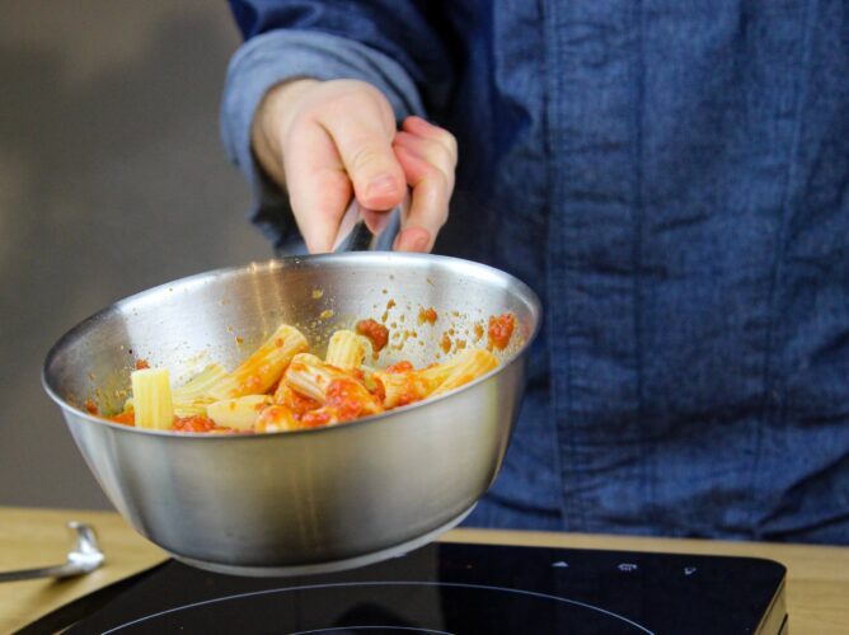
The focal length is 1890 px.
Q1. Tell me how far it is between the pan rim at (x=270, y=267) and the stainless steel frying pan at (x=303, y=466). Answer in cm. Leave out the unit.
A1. 18.4

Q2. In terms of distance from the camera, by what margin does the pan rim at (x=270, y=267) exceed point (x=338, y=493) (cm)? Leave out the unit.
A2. 15.4

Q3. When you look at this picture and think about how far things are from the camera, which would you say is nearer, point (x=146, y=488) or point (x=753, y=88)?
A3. point (x=146, y=488)

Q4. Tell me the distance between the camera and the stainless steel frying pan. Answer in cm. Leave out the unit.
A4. 72.1

